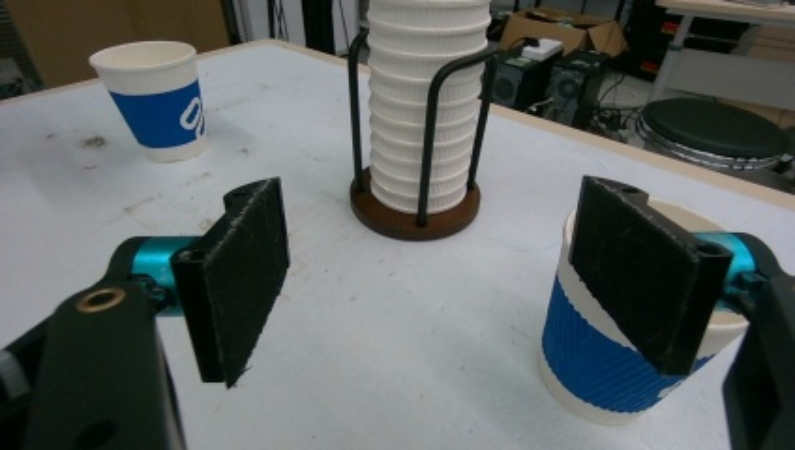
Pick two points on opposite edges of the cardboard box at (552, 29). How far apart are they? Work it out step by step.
True size ≈ 68.5 cm
Edge pixels: (506, 26), (624, 36)
Apparent size = sqrt((624 - 506)^2 + (36 - 26)^2) = 118 px
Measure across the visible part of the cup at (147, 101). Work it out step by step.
True size ≈ 11.8 cm
Edge pixels: (140, 41), (155, 160)
Apparent size = sqrt((155 - 140)^2 + (160 - 41)^2) = 120 px
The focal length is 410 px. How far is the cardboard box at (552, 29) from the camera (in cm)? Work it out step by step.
Depth = focal length * true size / apparent size = 410 * 68.5 / 118 = 238.0 cm
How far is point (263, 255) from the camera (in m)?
0.093
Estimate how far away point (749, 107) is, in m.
1.561
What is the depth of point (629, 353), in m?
0.156
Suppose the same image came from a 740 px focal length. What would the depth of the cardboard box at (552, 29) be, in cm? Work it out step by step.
Depth = focal length * true size / apparent size = 740 * 68.5 / 118 = 429.6 cm
